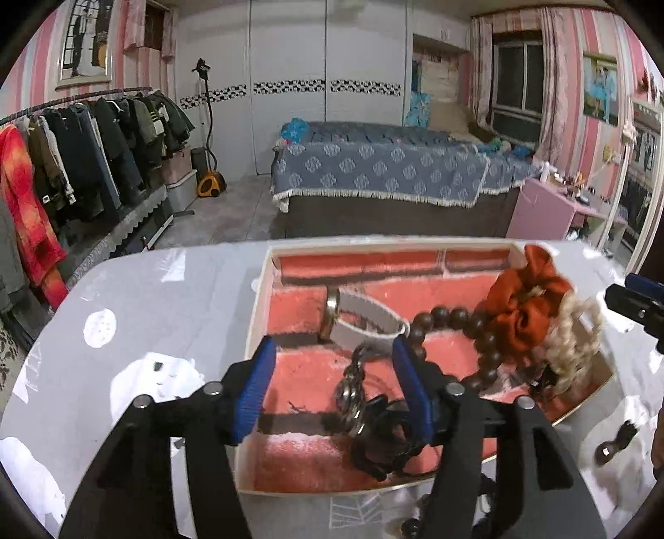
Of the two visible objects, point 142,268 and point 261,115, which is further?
point 261,115

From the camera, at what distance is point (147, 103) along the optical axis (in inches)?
48.78

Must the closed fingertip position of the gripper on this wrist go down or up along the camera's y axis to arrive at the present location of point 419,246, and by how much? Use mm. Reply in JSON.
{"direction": "up", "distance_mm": 65}

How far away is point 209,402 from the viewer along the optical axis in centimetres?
6.6

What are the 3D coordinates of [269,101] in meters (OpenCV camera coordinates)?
(-0.758, -2.071, 2.541)

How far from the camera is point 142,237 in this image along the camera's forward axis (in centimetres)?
157.5

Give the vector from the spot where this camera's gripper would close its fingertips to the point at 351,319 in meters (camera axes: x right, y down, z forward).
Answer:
(0.018, 0.009, 0.106)

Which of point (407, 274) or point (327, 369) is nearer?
point (327, 369)

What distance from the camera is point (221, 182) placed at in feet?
8.66

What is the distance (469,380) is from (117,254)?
6.216 ft

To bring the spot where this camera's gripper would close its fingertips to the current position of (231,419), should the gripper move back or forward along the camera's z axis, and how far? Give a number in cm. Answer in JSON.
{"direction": "back", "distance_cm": 6.7}

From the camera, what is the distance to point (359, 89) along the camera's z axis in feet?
8.41

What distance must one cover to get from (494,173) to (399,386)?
1.71m

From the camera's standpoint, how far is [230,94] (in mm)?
2382

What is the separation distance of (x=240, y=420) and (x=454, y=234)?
1798 mm

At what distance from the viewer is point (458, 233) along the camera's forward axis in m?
1.61

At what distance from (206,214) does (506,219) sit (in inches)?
103.64

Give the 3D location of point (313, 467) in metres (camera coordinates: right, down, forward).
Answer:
(-0.012, 0.127, 0.129)

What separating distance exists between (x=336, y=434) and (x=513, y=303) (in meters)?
0.18

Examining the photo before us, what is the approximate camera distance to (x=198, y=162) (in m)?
2.48

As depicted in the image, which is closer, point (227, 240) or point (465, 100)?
point (227, 240)

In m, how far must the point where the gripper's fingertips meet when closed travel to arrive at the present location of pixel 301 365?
0.08

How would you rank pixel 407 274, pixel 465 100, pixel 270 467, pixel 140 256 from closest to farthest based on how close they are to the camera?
pixel 270 467 → pixel 407 274 → pixel 140 256 → pixel 465 100

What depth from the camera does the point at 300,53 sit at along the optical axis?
219.2cm

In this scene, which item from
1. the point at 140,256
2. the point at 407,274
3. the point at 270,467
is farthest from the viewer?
the point at 140,256

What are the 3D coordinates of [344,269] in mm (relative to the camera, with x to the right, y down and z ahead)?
(14, -3, 295)

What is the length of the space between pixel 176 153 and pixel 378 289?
2.66 m
